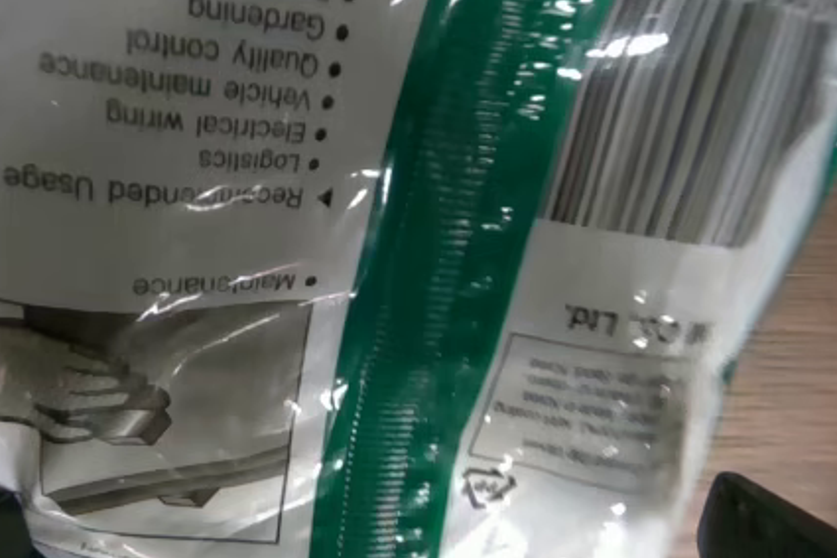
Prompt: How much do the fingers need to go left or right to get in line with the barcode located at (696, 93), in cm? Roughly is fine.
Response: 5 cm to the right.

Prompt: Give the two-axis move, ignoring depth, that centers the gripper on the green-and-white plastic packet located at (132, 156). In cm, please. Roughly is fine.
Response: 3 cm to the left / 5 cm up.

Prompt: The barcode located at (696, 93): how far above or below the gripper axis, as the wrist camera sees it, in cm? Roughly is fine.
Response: 6 cm up.

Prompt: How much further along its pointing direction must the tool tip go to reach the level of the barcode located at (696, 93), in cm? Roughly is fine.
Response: 2 cm.

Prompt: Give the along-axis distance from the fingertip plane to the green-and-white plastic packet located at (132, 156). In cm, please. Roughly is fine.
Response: 1 cm.

